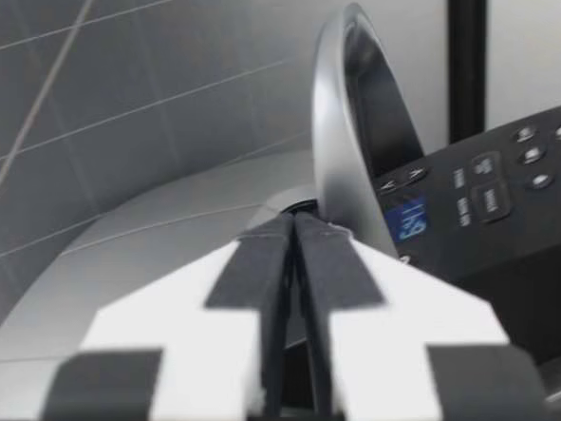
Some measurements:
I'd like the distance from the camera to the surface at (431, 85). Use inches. 15.5
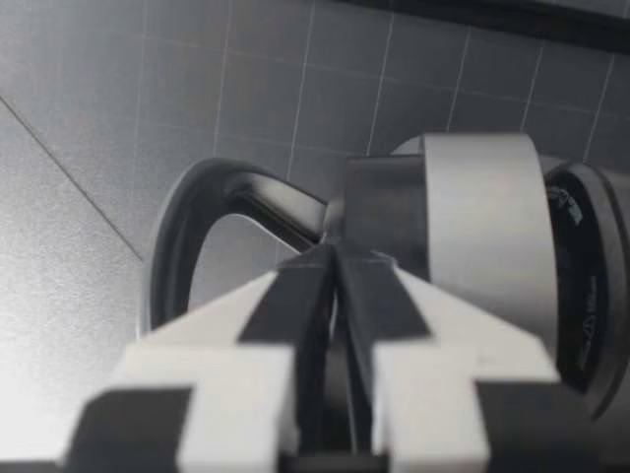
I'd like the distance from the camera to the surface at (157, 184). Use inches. 15.5
